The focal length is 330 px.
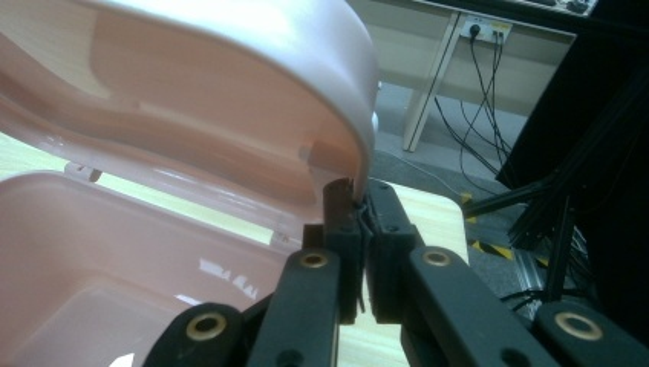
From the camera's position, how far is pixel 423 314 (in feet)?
0.205

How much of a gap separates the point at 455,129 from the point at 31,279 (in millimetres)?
1888

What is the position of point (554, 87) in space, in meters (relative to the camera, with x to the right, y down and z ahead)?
(0.716, -0.296, 1.023)

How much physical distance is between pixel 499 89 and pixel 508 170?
338mm

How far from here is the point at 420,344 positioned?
6.7cm

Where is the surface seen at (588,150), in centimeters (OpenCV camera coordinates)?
(77.2, -9.6, 96.3)

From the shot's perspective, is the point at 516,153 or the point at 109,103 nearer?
the point at 109,103

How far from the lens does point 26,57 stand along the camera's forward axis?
0.174m

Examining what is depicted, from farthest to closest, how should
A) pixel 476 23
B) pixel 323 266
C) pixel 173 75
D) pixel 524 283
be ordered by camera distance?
pixel 476 23, pixel 524 283, pixel 173 75, pixel 323 266

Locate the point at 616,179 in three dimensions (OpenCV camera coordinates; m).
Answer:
(0.930, -0.012, 1.051)

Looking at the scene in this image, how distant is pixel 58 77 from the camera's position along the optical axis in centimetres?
18.1

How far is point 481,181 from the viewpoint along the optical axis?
1513mm

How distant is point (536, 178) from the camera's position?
1192 millimetres

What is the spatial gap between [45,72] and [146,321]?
20.1 cm

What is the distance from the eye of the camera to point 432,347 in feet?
0.211

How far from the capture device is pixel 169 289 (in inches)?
10.65

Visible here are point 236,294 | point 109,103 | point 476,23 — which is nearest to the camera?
point 109,103

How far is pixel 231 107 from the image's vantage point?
0.166 metres

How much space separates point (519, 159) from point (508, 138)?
56.5 cm

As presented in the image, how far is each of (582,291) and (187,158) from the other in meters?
1.326

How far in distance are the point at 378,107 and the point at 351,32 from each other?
189.5 centimetres

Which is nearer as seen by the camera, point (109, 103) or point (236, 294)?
point (109, 103)

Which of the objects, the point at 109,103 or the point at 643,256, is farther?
the point at 643,256
